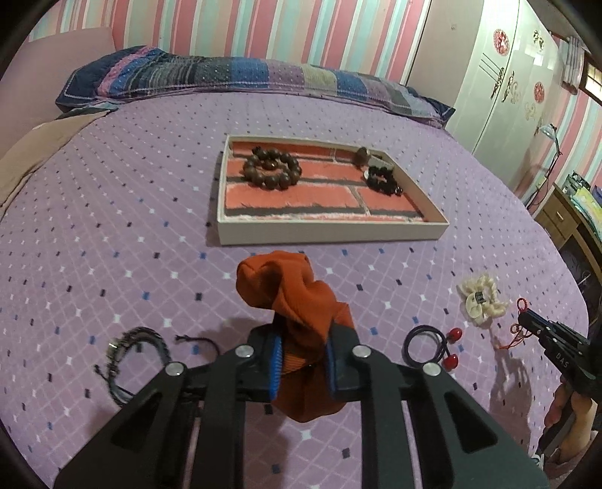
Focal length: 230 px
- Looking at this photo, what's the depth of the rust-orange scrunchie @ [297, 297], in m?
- 0.085 meters
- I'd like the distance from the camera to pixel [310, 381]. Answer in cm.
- 9.1 centimeters
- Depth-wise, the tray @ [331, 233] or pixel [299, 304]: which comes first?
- pixel [299, 304]
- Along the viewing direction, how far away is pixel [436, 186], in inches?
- 19.0 inches
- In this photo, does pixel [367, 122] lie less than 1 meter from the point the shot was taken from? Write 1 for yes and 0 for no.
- 1
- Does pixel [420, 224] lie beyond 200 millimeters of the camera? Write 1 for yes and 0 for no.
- 1
